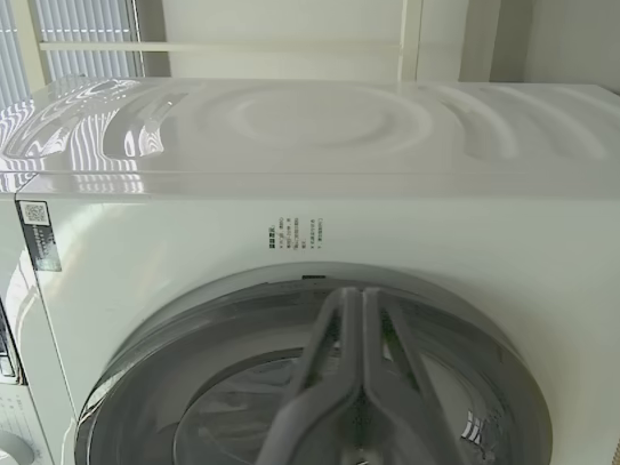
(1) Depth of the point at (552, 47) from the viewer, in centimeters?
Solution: ~95 centimeters
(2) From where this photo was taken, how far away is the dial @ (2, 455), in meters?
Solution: ~0.56 meters
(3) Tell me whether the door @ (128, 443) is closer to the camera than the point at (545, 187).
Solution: No
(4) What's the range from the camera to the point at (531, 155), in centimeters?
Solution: ~50 centimeters
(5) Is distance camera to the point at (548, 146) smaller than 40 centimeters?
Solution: No
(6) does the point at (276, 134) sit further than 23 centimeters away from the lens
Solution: Yes
